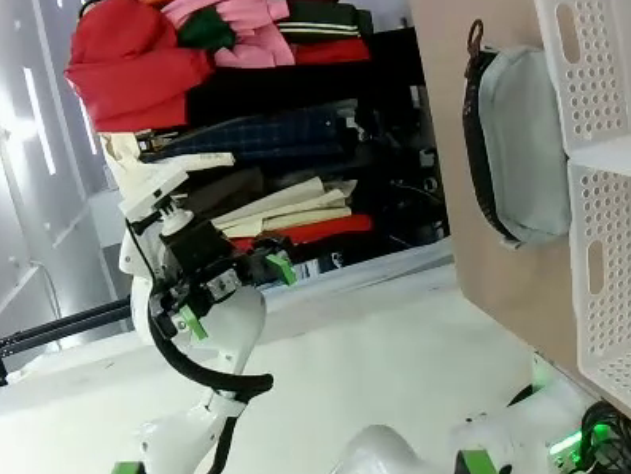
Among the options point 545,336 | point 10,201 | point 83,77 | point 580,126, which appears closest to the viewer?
point 580,126

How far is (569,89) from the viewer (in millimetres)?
452

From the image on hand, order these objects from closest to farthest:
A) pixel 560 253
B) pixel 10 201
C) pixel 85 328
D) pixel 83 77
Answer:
pixel 560 253 < pixel 83 77 < pixel 85 328 < pixel 10 201

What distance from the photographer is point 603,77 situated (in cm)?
45.2

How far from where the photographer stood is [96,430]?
1829 mm

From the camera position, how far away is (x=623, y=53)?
0.446m

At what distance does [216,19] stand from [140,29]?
0.752ft

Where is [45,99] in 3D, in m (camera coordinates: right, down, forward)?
(-2.720, -1.462, 5.354)

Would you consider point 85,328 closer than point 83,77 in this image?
No

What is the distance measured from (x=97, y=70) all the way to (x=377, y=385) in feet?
4.606

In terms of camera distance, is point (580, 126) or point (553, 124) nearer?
point (580, 126)

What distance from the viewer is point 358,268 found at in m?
2.433

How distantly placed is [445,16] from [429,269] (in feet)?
5.006

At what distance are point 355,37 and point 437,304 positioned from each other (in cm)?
93.1

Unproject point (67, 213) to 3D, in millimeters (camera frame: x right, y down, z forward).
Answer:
(-2438, -270, 5360)

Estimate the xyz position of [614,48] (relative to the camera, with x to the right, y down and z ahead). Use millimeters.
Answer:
(262, -172, 447)

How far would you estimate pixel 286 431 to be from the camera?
1.932 m

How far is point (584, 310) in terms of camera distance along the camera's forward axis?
0.503 meters

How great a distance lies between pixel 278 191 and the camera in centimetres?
198.6

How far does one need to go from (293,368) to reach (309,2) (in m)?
1.185

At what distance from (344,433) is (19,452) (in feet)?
3.914

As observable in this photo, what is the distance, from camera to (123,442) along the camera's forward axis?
1.857 m

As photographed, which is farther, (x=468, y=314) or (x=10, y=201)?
(x=10, y=201)
